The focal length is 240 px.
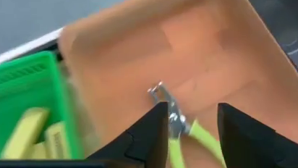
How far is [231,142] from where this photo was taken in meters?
0.085

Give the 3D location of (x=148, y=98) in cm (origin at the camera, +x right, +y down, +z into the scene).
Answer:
(0.0, 1.7, 29.2)

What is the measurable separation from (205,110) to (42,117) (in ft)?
0.619

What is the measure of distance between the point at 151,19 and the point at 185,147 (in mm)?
160

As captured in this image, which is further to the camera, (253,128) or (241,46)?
(241,46)

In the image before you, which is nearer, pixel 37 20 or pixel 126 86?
pixel 126 86

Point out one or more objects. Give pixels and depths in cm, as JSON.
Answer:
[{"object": "orange tray", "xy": [177, 40], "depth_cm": 29.8}]

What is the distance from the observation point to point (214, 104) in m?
0.275

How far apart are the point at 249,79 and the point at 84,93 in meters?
0.199

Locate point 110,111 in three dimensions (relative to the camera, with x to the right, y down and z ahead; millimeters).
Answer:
(-46, 34, 295)

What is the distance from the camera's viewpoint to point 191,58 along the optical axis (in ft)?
0.951

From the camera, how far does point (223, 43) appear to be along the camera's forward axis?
11.40 inches

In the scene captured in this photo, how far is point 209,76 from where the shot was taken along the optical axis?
28.2 cm

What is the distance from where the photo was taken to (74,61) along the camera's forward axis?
278 millimetres

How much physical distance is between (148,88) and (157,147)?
8.60 inches

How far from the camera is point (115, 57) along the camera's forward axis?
1.021 feet

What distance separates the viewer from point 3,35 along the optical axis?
1158 millimetres
